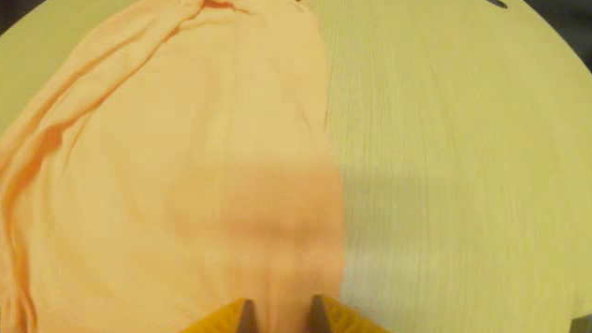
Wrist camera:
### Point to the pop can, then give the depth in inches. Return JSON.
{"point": null, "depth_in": null}

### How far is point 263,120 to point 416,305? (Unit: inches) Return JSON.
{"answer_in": 6.0}

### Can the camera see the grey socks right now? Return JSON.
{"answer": false}

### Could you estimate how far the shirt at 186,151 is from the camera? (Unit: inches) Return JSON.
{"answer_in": 6.7}

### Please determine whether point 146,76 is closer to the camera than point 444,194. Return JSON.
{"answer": false}

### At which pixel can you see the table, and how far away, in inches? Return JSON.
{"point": [484, 160], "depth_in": 7.1}

